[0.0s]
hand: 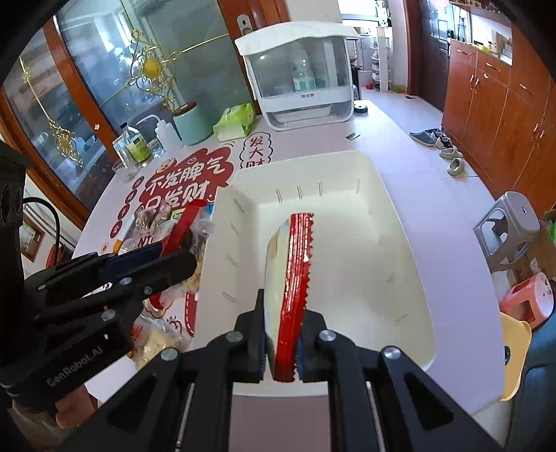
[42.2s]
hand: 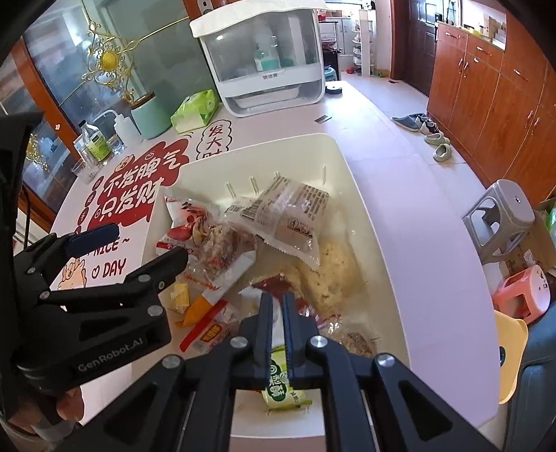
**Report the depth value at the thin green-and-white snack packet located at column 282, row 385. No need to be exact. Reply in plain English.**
The thin green-and-white snack packet located at column 282, row 385 sits 6 in from the camera.

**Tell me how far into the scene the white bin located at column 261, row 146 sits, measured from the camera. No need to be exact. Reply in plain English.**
The distance from the camera to the white bin located at column 261, row 146 is 11 in.

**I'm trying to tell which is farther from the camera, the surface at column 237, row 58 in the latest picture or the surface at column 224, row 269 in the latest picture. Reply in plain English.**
Given the surface at column 237, row 58 in the latest picture and the surface at column 224, row 269 in the latest picture, the farther one from the lens is the surface at column 237, row 58 in the latest picture.

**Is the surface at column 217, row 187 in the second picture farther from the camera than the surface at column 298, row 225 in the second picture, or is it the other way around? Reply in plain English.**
Comparing the surface at column 217, row 187 in the second picture with the surface at column 298, row 225 in the second picture, the object at greater depth is the surface at column 217, row 187 in the second picture.

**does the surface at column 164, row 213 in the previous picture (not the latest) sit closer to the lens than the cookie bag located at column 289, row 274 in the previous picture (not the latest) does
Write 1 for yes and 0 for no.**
0

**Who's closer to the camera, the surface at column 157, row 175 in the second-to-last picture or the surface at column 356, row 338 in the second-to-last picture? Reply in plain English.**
Between the surface at column 157, row 175 in the second-to-last picture and the surface at column 356, row 338 in the second-to-last picture, the one closer to the camera is the surface at column 356, row 338 in the second-to-last picture.

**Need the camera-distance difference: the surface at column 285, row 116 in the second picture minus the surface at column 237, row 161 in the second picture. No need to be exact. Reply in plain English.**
Seen from the camera, the surface at column 285, row 116 in the second picture lies further off than the surface at column 237, row 161 in the second picture by about 7 in.

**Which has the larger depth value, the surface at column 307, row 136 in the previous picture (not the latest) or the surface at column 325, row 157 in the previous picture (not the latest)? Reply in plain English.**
Of the two, the surface at column 307, row 136 in the previous picture (not the latest) and the surface at column 325, row 157 in the previous picture (not the latest), the farther is the surface at column 307, row 136 in the previous picture (not the latest).

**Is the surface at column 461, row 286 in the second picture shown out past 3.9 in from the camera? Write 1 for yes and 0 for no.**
1

